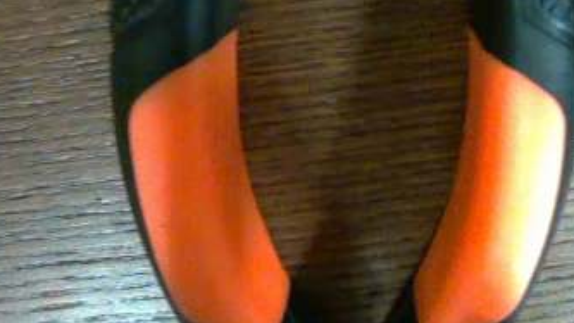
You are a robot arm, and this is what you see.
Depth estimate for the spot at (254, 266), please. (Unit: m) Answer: roughly 0.070 m
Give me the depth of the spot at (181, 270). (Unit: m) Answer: roughly 0.068 m
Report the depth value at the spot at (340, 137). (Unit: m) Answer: roughly 0.079 m
